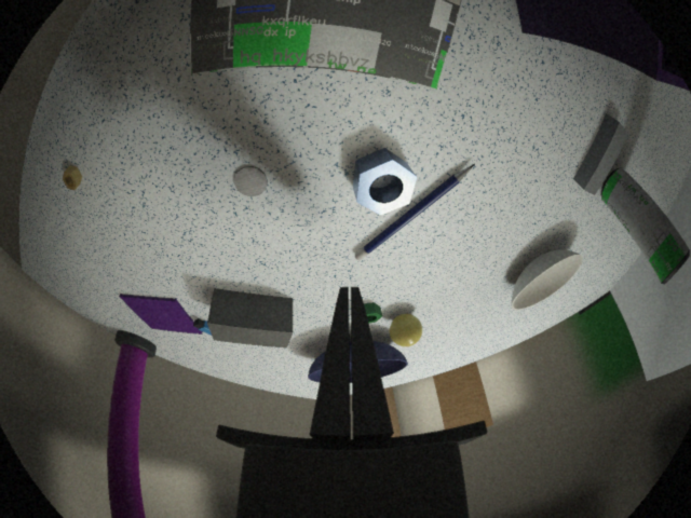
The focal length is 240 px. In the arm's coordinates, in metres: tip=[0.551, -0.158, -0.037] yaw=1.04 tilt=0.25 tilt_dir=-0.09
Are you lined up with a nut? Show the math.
Nut: at (385, 193)
Going straight down, the gripper lands at: (340, 230)
Offset right in the picture: about 0.028 m
Offset up in the picture: about 0.035 m
Picture right, in the arm's axes = (cos(yaw), sin(yaw)) = (cos(1.04), sin(1.04)) = (0.506, 0.862)
Picture up, in the arm's axes = (-sin(yaw), cos(yaw)) = (-0.862, 0.506)
Move = offset right * picture right + offset up * picture up = 0.028 * (0.506, 0.862) + 0.035 * (-0.862, 0.506) = (-0.016, 0.042) m
Target = tip + move = (0.551, -0.158) + (-0.016, 0.042) = (0.535, -0.116) m
Distance to move = sqrt((-0.016)^2 + 0.042^2) = 0.045 m
Lined up (within 0.02 m)? 0.045 >= 0.02, so no
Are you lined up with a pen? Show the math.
Pen: at (412, 213)
Going straight down, the gripper lands at: (340, 230)
Offset right in the picture: about 0.050 m
Offset up in the picture: about 0.016 m
Picture right, in the arm's axes = (cos(yaw), sin(yaw)) = (cos(1.04), sin(1.04)) = (0.506, 0.862)
Picture up, in the arm's axes = (-sin(yaw), cos(yaw)) = (-0.862, 0.506)
Move = offset right * picture right + offset up * picture up = 0.050 * (0.506, 0.862) + 0.016 * (-0.862, 0.506) = (0.012, 0.051) m
Target = tip + move = (0.551, -0.158) + (0.012, 0.051) = (0.563, -0.107) m
Distance to move = sqrt(0.012^2 + 0.051^2) = 0.052 m
Lined up (within 0.02 m)? 0.052 >= 0.02, so no
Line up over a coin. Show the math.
Coin: at (251, 181)
Going straight down, the gripper lands at: (340, 230)
Offset right in the picture: about -0.053 m
Offset up in the picture: about 0.050 m
Picture right, in the arm's axes = (cos(yaw), sin(yaw)) = (cos(1.04), sin(1.04)) = (0.506, 0.862)
Picture up, in the arm's axes = (-sin(yaw), cos(yaw)) = (-0.862, 0.506)
Move = offset right * picture right + offset up * picture up = -0.053 * (0.506, 0.862) + 0.050 * (-0.862, 0.506) = (-0.070, -0.020) m
Target = tip + move = (0.551, -0.158) + (-0.070, -0.020) = (0.481, -0.178) m
Distance to move = sqrt((-0.070)^2 + (-0.020)^2) = 0.073 m
Lined up before the move (within 0.02 m)? 0.073 >= 0.02, so no
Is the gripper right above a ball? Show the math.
Ball: at (406, 330)
Going straight down, the gripper lands at: (340, 230)
Offset right in the picture: about 0.069 m
Offset up in the picture: about -0.141 m
Picture right, in the arm's axes = (cos(yaw), sin(yaw)) = (cos(1.04), sin(1.04)) = (0.506, 0.862)
Picture up, in the arm's axes = (-sin(yaw), cos(yaw)) = (-0.862, 0.506)
Move = offset right * picture right + offset up * picture up = 0.069 * (0.506, 0.862) + (-0.141) * (-0.862, 0.506) = (0.156, -0.012) m
Target = tip + move = (0.551, -0.158) + (0.156, -0.012) = (0.707, -0.170) m
Distance to move = sqrt(0.156^2 + (-0.012)^2) = 0.156 m
Lined up (within 0.02 m)? 0.156 >= 0.02, so no
